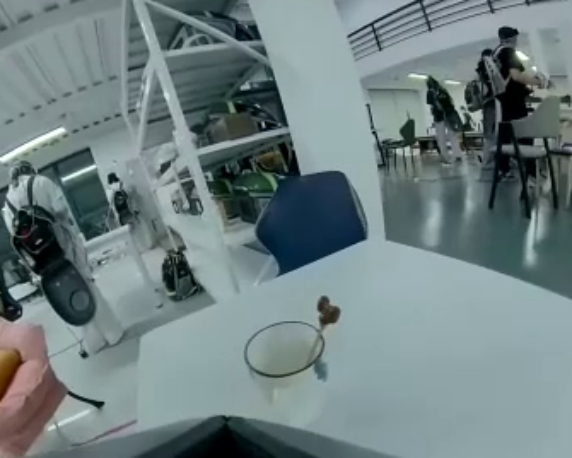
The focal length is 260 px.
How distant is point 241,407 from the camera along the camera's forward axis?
0.848 feet

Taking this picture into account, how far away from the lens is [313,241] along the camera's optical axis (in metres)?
0.99

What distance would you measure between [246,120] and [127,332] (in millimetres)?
1863

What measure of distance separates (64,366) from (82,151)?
4.11 m

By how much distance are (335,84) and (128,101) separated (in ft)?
6.80

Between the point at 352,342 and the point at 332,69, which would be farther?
the point at 332,69

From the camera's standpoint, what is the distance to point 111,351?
153.5 cm

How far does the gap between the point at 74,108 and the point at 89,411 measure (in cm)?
458.7

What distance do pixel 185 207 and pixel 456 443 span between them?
2533 mm

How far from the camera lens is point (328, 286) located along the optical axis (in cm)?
51.3

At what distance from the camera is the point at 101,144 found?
4.11 meters

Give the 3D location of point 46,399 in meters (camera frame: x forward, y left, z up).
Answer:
(0.668, 1.050, -0.705)

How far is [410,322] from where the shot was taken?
1.196 feet

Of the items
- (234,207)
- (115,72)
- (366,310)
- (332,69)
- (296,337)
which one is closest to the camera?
(296,337)

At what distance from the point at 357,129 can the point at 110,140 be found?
4.85 meters

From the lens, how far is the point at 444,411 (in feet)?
0.70

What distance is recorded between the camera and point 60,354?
1586 mm

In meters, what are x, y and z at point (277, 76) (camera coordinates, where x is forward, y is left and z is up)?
(1.085, 0.017, 0.651)

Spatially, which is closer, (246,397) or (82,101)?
(246,397)

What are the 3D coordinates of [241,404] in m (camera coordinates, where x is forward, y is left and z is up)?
(0.264, 0.048, -0.212)

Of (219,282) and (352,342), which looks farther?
(219,282)

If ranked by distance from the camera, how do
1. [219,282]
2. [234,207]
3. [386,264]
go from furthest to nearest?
[219,282] → [234,207] → [386,264]

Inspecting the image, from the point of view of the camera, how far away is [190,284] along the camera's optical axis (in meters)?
2.18
